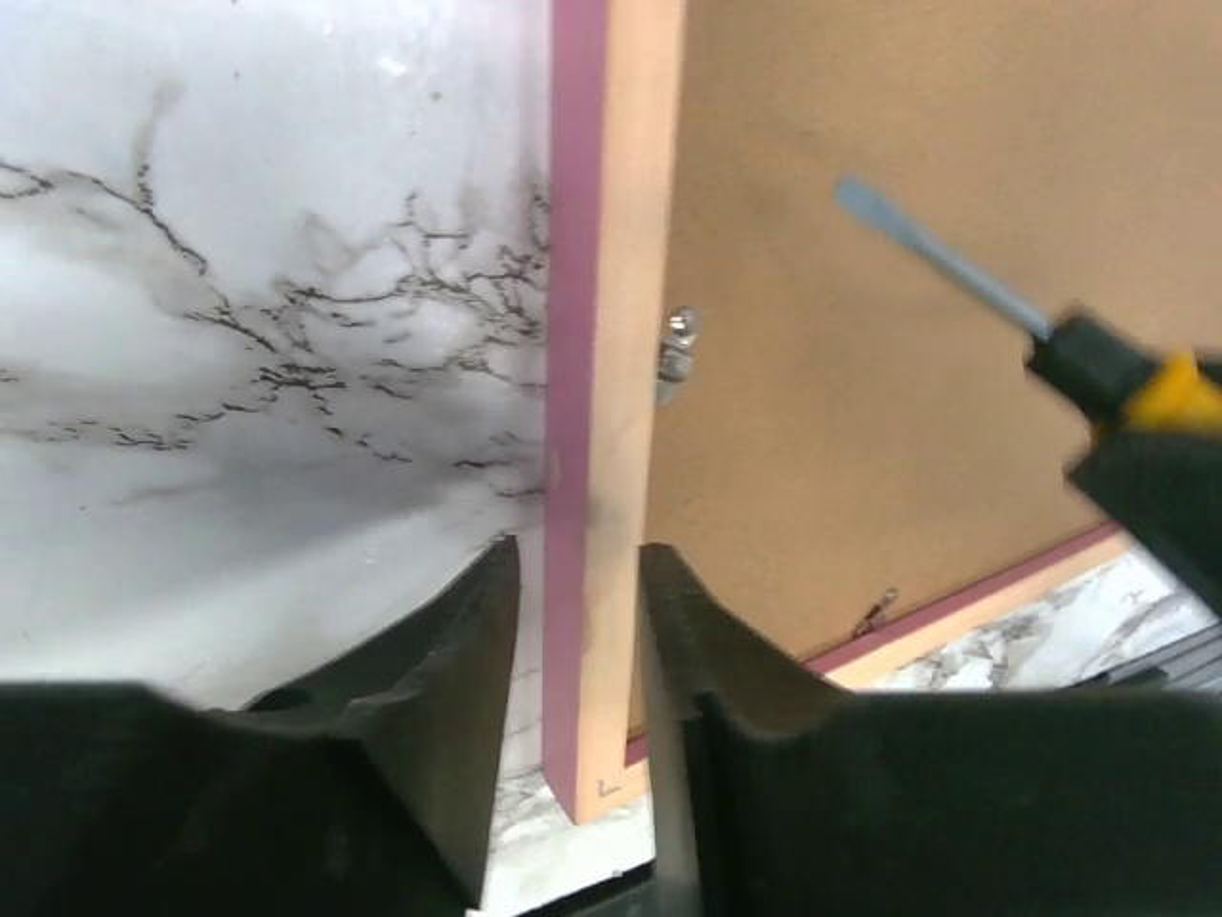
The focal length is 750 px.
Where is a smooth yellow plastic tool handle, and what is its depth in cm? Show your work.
Position in the image: (1177, 402)
Opposite edges: (1172, 430), (1176, 355)
Size in the image = sqrt((1176 - 1172)^2 + (430 - 355)^2) = 75 px
True size: about 1.2 cm
Distance = focal length * true size / size in the image = 750 * 1.2 / 75 = 12.0 cm
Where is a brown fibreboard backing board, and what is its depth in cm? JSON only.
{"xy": [860, 444], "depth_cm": 21.8}
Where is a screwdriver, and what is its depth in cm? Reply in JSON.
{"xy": [1127, 390], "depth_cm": 11.4}
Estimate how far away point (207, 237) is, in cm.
11.9
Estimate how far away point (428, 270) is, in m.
0.141
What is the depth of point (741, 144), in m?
0.154
